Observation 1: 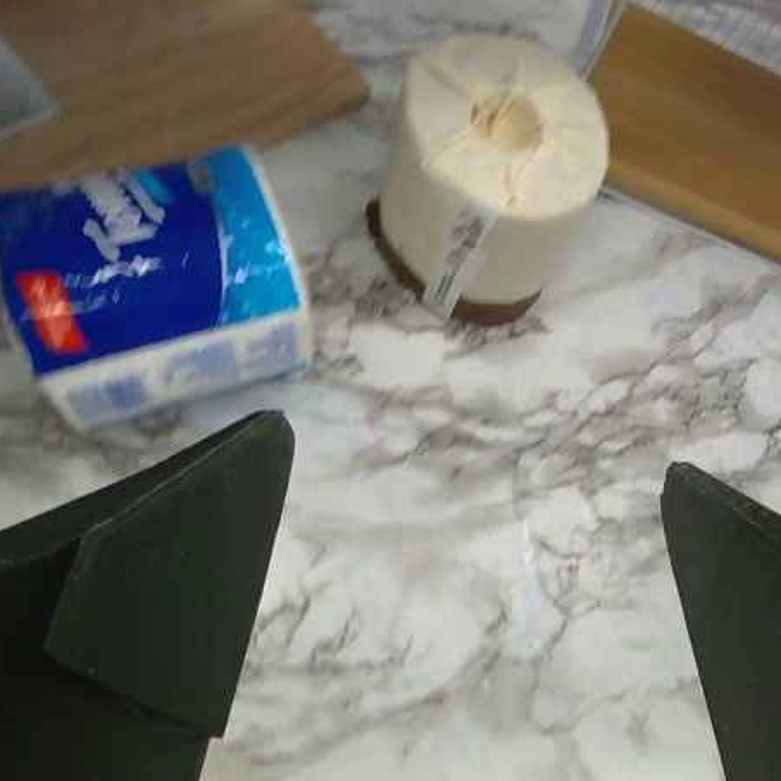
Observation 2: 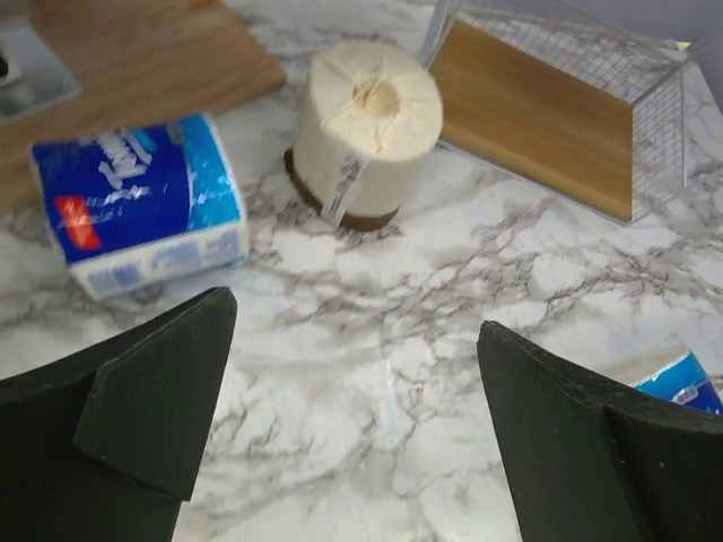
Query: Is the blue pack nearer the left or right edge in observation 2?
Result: left
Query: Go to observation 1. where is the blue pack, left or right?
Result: left
